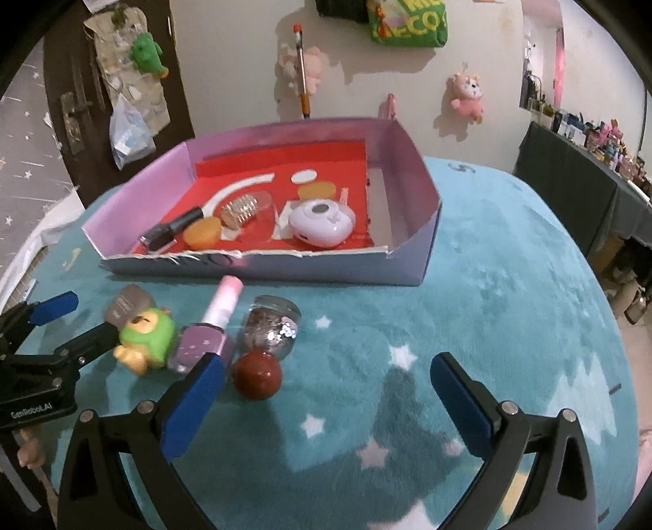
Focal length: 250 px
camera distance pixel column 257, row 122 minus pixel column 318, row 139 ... 76 cm
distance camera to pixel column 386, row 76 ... 81 cm
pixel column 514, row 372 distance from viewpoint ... 11 cm
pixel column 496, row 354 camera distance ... 13 cm
